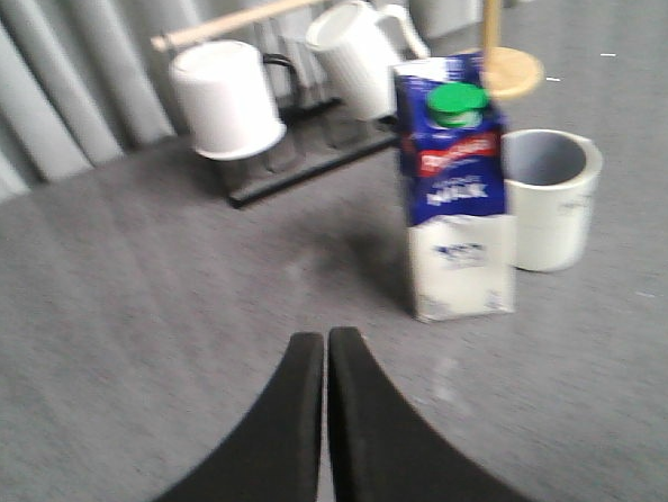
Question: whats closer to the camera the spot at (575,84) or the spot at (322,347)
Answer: the spot at (322,347)

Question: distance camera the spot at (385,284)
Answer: roughly 508 mm

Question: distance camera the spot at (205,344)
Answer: roughly 487 mm

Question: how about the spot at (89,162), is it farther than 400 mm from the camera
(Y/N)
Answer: Y

